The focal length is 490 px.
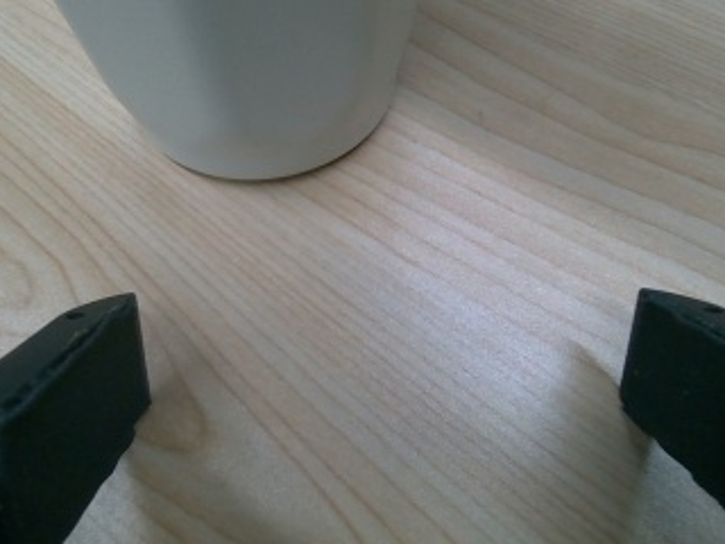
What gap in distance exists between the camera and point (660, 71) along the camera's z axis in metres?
0.140

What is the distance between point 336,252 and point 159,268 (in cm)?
3.9

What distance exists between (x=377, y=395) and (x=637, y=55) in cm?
12.4

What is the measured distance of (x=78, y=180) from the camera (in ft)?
0.381

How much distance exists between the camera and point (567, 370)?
10.0 cm

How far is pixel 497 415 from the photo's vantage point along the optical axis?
95 millimetres

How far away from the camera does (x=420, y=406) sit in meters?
0.095

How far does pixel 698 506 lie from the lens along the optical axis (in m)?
0.090

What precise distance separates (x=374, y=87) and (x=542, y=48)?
0.063 m

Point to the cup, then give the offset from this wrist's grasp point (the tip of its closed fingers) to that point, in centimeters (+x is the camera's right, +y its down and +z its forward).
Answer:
(250, 78), offset (-2.4, -4.1, -2.5)

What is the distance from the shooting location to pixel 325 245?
11.1 centimetres

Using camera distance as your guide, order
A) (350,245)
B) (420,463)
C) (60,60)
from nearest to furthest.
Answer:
(420,463) < (350,245) < (60,60)

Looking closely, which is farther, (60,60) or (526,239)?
(60,60)

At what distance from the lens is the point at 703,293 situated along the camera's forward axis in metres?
0.109

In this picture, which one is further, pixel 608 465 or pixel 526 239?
pixel 526 239

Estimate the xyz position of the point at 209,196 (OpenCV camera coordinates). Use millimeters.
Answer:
(-36, -18, 115)

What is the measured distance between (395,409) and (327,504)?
0.021 metres

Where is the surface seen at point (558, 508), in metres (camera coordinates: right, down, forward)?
(0.035, 0.042, 0.088)
